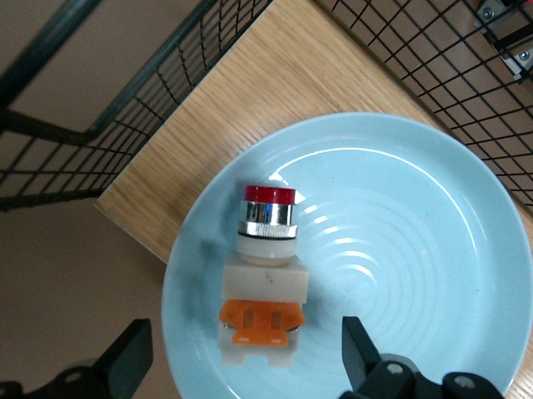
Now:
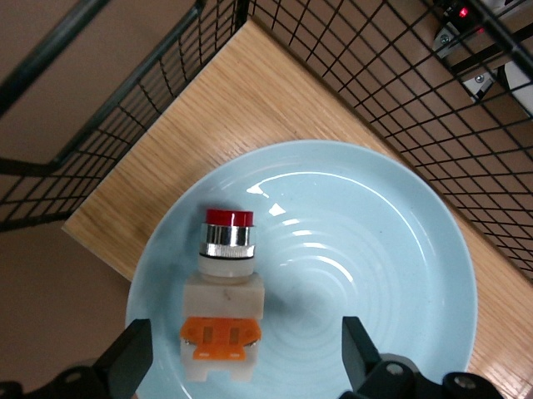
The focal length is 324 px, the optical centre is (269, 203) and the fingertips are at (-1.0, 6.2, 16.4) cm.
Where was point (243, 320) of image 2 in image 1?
[286, 304]
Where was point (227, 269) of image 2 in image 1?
[268, 250]
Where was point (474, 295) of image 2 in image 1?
[531, 283]
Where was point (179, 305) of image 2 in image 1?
[217, 287]
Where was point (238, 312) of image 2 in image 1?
[280, 295]
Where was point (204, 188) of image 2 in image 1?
[242, 164]
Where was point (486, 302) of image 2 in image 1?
out of view
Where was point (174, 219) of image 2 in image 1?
[211, 197]
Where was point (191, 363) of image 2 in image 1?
[230, 348]
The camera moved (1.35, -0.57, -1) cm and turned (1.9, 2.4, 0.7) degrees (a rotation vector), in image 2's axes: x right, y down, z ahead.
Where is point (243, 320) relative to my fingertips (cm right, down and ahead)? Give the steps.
Match in image 1: (286, 304)
Lens distortion: small
Corrected for the turn = (286, 304) rotated by (-1.9, -2.4, -0.7) degrees = (274, 316)
Shift in x = 274 - 243 = 31 px
Pixels from centre = 274 - 269 = 5 px
Depth = (focal length × move right - pixels from centre × move ahead) / shift = (324 × 1.35 - 5 × (-1)) / 31 = (437.4 - (-5)) / 31 = 442.4 / 31 = 14.3 cm
Right of the camera = (x - centre x) × depth / focal length = (243 - 269) × 14.3 / 324 = -1.1 cm
Down from the camera = (y - centre y) × depth / focal length = (320 - 203) × 14.3 / 324 = 5.2 cm
Offset = (right, down, depth) - fingertips = (-1.1, 5.2, 14.3) - (-1.0, 6.2, 16.4) = (-0.1, -1.0, -2.1) cm
If I closed now, would that point be between the fingertips? maybe
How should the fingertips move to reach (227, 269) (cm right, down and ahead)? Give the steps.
Match in image 1: (268, 250)
Lens distortion: small
Corrected for the turn = (268, 250) rotated by (-1.9, -2.4, -0.7) degrees = (255, 261)
Shift in x = 255 - 227 = 28 px
Pixels from centre = 255 - 269 = -14 px
Depth = (focal length × move right - pixels from centre × move ahead) / shift = (324 × 1.35 - (-14) × (-1)) / 28 = (437.4 - 14) / 28 = 423.4 / 28 = 15.1 cm
Right of the camera = (x - centre x) × depth / focal length = (227 - 269) × 15.1 / 324 = -2.0 cm
Down from the camera = (y - centre y) × depth / focal length = (269 - 203) × 15.1 / 324 = 3.1 cm
Offset = (right, down, depth) - fingertips = (-2.0, 3.1, 15.1) - (-1.0, 6.2, 16.4) = (-1.0, -3.1, -1.3) cm
If I closed now, would that point be between the fingertips? no
